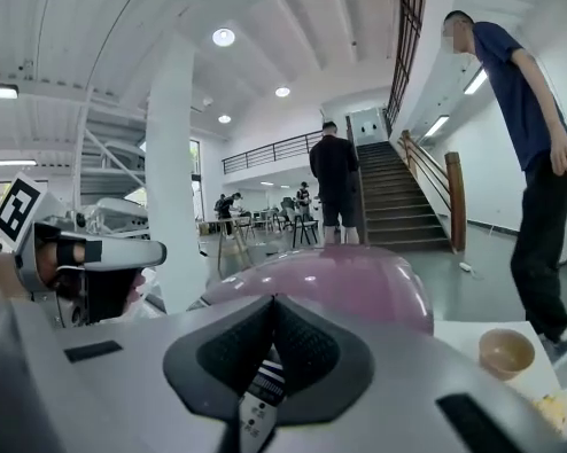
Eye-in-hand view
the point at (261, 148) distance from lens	688 centimeters.
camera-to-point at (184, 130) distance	100 centimeters.
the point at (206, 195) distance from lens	692 centimeters.
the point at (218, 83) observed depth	481 centimeters.
